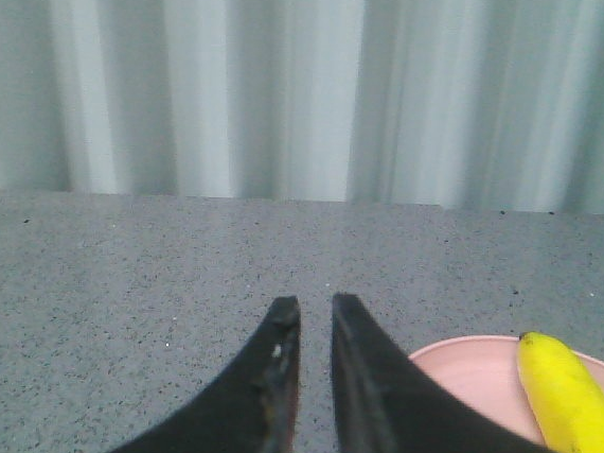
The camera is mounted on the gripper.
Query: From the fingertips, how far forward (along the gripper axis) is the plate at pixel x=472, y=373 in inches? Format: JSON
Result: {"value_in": 7.9}
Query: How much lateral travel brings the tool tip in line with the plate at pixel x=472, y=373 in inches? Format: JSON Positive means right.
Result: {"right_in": 4.4}
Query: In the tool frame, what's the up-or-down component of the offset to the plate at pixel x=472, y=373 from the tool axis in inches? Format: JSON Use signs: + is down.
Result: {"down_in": 6.4}
